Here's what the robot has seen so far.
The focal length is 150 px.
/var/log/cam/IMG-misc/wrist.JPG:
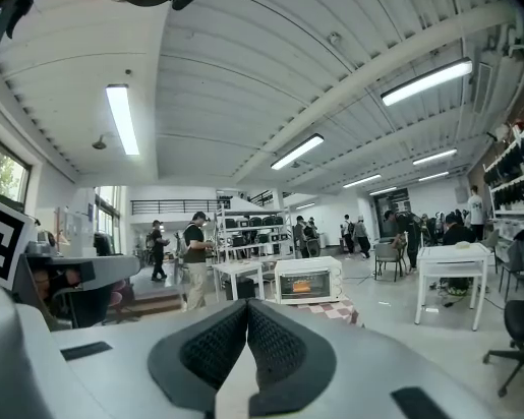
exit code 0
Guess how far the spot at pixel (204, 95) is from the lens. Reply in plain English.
1.57 m or so.
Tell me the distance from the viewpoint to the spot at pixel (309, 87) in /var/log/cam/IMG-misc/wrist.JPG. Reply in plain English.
Roughly 1.64 m from the viewpoint.
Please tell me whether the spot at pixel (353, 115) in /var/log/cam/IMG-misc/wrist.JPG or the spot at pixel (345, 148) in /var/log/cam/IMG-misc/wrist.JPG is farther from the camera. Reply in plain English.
Probably the spot at pixel (345, 148) in /var/log/cam/IMG-misc/wrist.JPG.
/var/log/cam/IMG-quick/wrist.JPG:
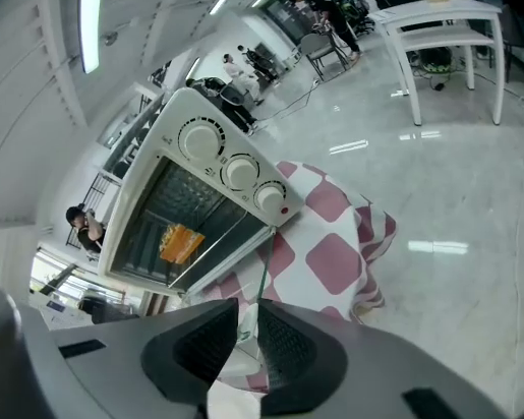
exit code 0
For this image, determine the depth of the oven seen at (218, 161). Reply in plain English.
About 0.18 m.
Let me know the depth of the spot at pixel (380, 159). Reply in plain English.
Around 0.99 m.
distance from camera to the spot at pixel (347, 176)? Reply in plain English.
Its depth is about 1.15 m.
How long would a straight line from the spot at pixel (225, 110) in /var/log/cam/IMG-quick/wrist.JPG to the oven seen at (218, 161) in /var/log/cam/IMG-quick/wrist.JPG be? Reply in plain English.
Close to 3.23 m.
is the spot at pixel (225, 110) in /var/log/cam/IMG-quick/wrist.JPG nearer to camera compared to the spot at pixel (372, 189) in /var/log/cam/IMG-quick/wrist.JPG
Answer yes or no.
no
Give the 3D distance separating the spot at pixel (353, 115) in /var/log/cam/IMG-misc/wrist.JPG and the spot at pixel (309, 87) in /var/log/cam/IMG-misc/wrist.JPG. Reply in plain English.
I get 1.05 m.
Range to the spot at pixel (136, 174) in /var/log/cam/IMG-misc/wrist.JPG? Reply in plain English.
The spot at pixel (136, 174) in /var/log/cam/IMG-misc/wrist.JPG sits about 2.68 m away.
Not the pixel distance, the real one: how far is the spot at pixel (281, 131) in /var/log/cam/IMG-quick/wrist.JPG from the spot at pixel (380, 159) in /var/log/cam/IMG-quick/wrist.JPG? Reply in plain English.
Around 1.63 m, point to point.
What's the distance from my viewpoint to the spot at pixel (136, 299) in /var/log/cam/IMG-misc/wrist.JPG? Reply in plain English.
It's 2.00 m away.
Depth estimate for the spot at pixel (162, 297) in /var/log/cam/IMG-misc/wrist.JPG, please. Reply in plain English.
I'd estimate 2.31 m.
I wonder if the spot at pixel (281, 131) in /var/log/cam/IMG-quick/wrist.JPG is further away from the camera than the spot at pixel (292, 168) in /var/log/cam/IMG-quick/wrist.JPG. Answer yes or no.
yes
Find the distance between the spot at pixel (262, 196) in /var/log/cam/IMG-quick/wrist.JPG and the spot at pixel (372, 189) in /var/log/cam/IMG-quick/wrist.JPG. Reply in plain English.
Roughly 1.07 m.
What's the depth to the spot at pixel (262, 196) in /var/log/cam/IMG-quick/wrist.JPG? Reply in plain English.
Around 0.22 m.
